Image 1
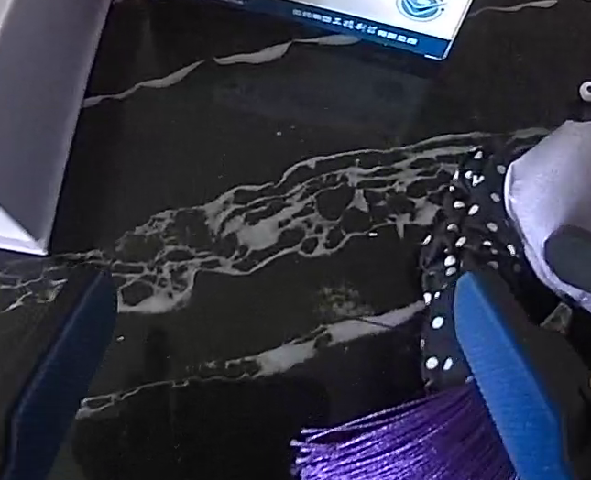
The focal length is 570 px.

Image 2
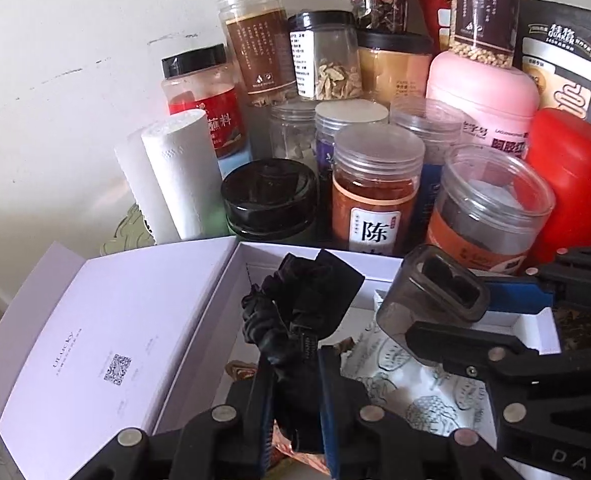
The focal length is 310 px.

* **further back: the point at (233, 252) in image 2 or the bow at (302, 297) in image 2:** point at (233, 252) in image 2
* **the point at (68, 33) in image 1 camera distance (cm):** 17.7
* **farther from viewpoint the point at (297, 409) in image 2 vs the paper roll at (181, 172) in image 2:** paper roll at (181, 172) in image 2
